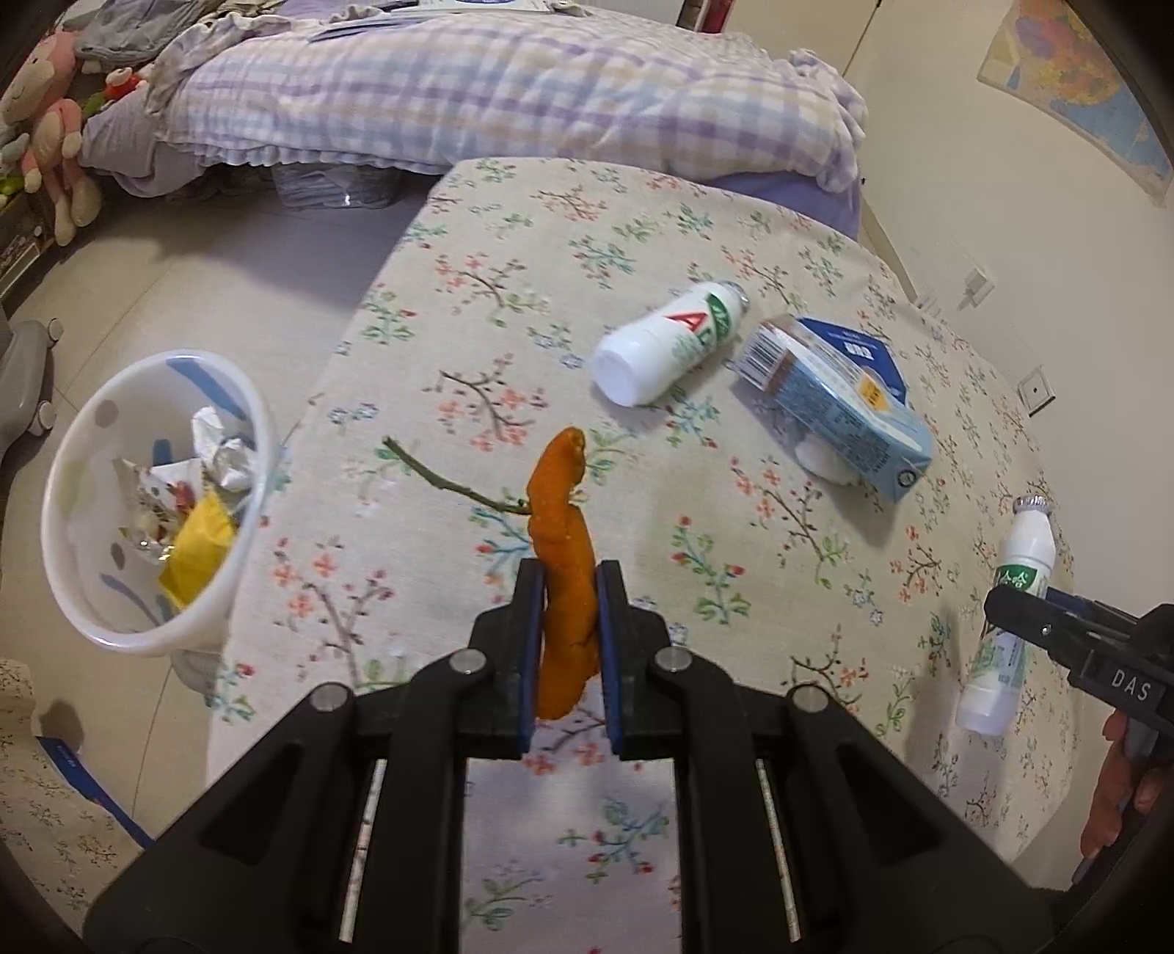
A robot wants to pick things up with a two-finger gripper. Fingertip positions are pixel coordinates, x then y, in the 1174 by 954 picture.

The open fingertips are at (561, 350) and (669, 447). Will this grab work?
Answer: No

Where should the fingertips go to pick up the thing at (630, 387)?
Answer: [[630, 300], [733, 398]]

